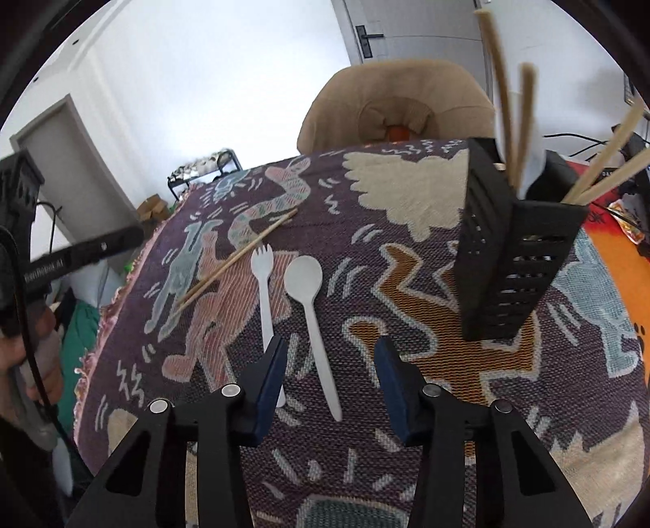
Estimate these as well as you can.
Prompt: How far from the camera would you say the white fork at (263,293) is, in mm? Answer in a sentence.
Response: The camera's distance to the white fork at (263,293) comes out to 237 mm.

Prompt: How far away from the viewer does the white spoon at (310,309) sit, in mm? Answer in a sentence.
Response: The distance between the lens and the white spoon at (310,309) is 207 mm.

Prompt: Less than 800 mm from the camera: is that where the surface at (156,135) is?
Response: no

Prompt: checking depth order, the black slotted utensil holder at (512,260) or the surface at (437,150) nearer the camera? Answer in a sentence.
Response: Checking the black slotted utensil holder at (512,260) against the surface at (437,150), the one with less depth is the black slotted utensil holder at (512,260).

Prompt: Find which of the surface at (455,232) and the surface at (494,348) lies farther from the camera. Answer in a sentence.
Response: Checking the surface at (455,232) against the surface at (494,348), the farther from the camera turns out to be the surface at (455,232).

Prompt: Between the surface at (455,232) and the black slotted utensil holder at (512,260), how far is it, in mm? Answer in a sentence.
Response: Measured in 3D, the distance from the black slotted utensil holder at (512,260) to the surface at (455,232) is 146 mm.

